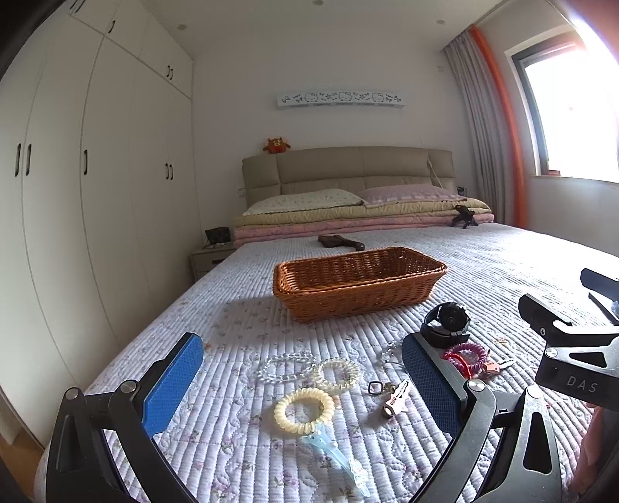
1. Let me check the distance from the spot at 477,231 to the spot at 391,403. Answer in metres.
approx. 1.264 m
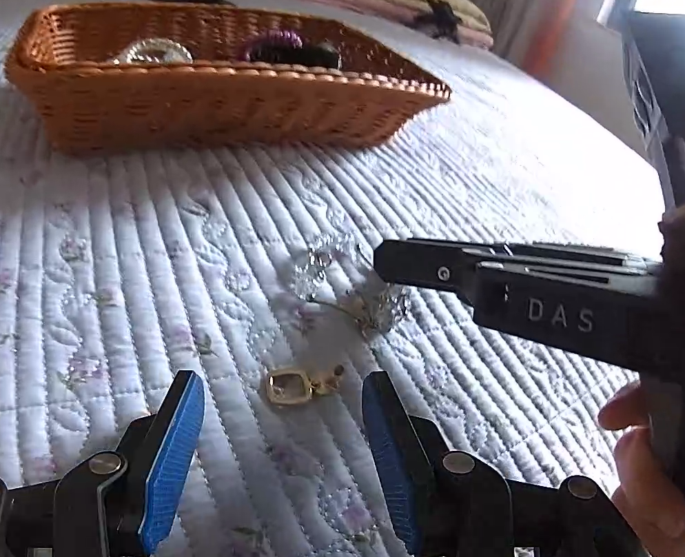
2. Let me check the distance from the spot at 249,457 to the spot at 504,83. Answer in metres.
approx. 1.015 m
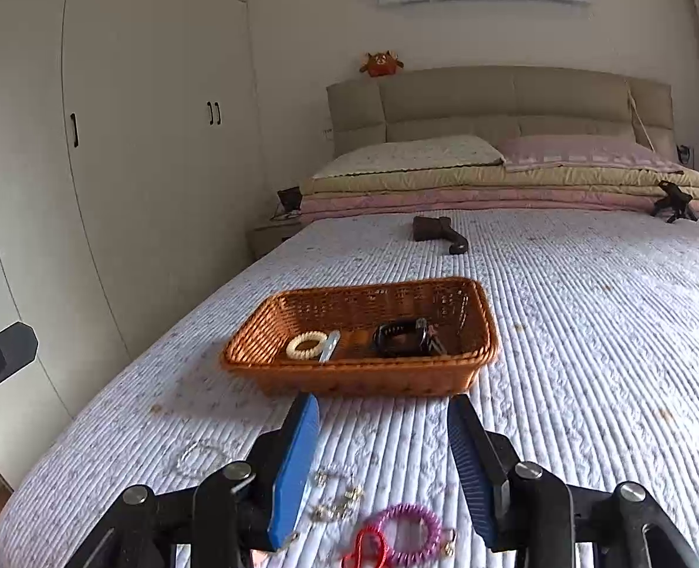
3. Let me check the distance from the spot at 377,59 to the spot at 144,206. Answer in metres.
approx. 1.370 m
